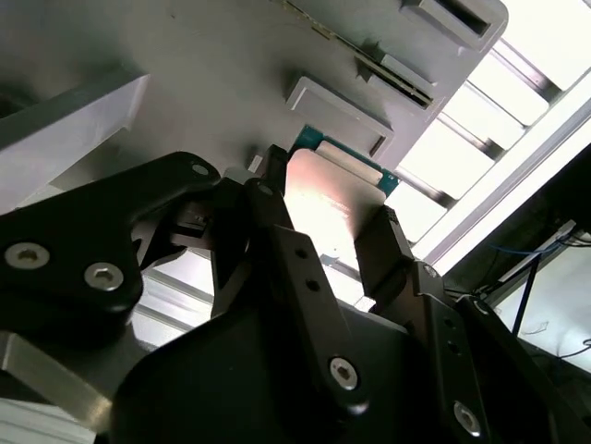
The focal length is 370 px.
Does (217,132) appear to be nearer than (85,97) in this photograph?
No

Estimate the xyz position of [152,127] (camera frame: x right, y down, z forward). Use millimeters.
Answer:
(-79, -51, 202)

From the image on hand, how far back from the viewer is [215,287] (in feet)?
0.350

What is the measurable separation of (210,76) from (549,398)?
0.610 ft

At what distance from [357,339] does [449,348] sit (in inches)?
0.87

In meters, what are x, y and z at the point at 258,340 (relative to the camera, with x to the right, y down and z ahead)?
(-0.007, 0.023, 0.071)

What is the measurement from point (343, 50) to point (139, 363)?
16.8 cm

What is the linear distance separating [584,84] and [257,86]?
0.175 metres

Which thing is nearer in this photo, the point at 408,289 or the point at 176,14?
the point at 408,289

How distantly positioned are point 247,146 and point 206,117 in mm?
27

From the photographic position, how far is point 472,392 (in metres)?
0.074

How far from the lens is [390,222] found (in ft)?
0.469

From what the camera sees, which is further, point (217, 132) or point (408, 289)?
point (217, 132)

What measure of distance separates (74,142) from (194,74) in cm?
7.1

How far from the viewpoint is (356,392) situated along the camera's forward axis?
62mm

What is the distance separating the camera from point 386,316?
0.114 metres

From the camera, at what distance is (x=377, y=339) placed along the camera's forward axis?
84 mm

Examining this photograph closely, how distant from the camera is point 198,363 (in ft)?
0.201

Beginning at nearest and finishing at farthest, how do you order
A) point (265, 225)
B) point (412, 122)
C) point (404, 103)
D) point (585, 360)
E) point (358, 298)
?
point (265, 225)
point (404, 103)
point (412, 122)
point (358, 298)
point (585, 360)

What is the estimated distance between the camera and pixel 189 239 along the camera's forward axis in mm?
107

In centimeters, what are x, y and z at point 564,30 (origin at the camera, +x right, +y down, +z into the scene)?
(13.4, -9.4, 18.0)

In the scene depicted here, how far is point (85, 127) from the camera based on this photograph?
147mm

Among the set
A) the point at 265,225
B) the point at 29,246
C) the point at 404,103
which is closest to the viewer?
the point at 29,246
